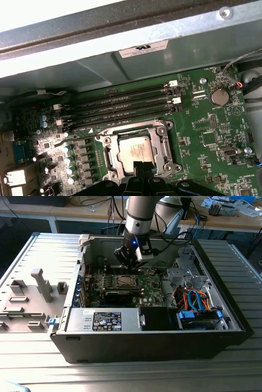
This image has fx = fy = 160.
**Question:** Give me the range from the camera to the motherboard near (205, 123). Answer in a sentence.
**Answer:** The camera is separated from the motherboard near (205, 123) by 8.0 in.

**Question:** Depth to the cpu cover near (165, 141), please. Answer in a sentence.
**Answer:** The cpu cover near (165, 141) lies at roughly 7.9 in from the camera.

**Question:** Tell me the distance from the camera to the spot at pixel (228, 14). Answer in a sentence.
**Answer:** From the lens, the spot at pixel (228, 14) is about 2.4 in away.

